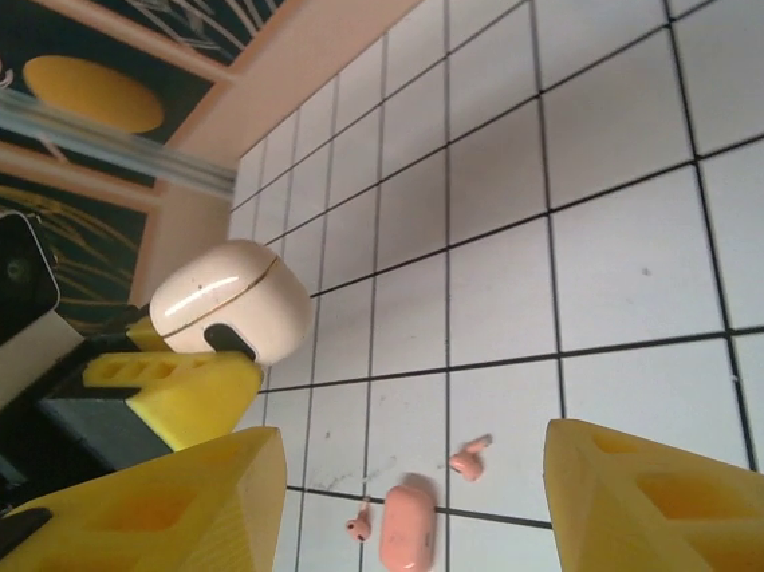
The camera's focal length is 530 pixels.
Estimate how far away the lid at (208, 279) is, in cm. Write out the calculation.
Actual size: about 1.7 cm
Opposite edges: (196, 259), (223, 303)
Size in the image = sqrt((223 - 196)^2 + (303 - 259)^2) = 52 px
Distance = focal length * actual size / size in the image = 530 * 1.7 / 52 = 17.3 cm
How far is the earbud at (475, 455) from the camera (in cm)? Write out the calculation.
Actual size: about 3.0 cm
Opposite edges: (459, 471), (491, 440)
Size in the image = sqrt((491 - 459)^2 + (471 - 440)^2) = 45 px
Distance = focal length * actual size / size in the image = 530 * 3.0 / 45 = 35.3 cm
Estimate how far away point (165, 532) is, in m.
0.059
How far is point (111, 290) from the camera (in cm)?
80.6
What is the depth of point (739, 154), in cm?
28.3
